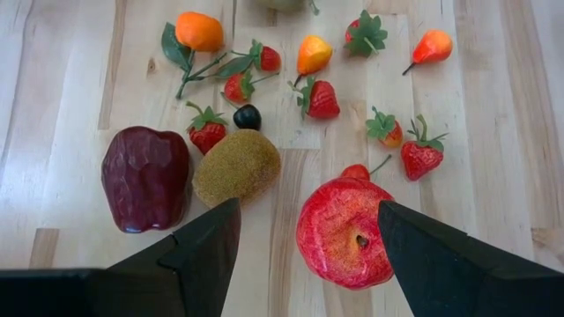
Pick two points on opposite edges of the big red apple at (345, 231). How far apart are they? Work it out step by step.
Real size ≈ 7.0 cm
Endpoints: (345, 178), (345, 286)
Size in the image = 286 - 178 = 108 px
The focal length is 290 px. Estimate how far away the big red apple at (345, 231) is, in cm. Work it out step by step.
Depth = focal length · real size / size in the image = 290 · 7.0 / 108 = 18.8 cm
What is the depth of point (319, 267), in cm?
18.5
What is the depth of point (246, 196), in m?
0.216
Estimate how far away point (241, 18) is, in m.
0.293
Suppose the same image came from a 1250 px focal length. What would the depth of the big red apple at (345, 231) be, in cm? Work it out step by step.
Depth = focal length · real size / size in the image = 1250 · 7.0 / 108 = 81.0 cm
